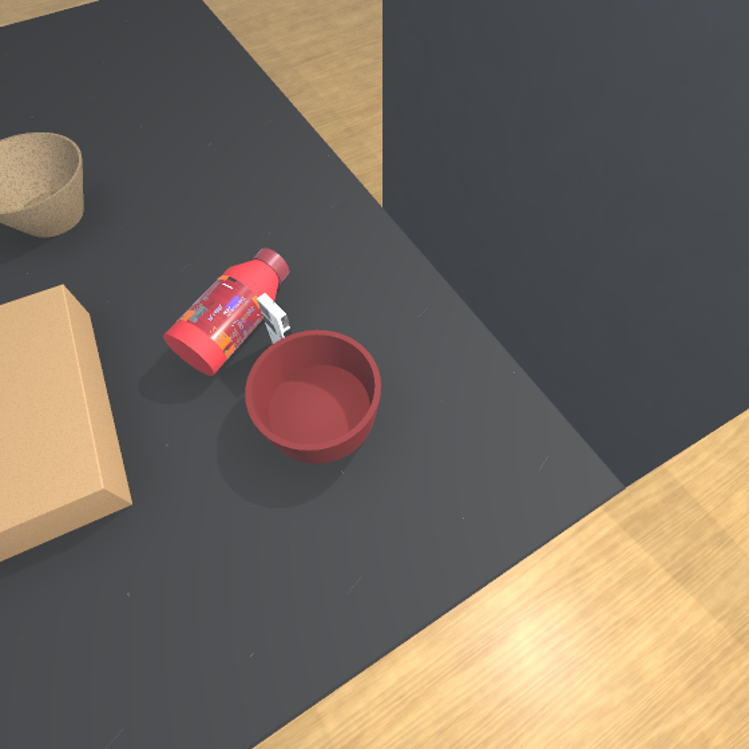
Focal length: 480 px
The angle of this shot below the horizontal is 61°.
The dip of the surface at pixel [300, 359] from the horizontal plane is 83°.
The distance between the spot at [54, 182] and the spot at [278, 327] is 32 centimetres.
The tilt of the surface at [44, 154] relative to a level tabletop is 64°.
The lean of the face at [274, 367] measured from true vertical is 6°.
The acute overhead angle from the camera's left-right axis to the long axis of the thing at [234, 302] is 59°.
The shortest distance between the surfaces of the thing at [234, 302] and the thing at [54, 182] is 17 centimetres.
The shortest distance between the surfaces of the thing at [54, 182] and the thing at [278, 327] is 22 centimetres.
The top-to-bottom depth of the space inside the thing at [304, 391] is 4 centimetres.
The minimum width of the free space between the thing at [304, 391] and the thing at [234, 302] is 3 centimetres.
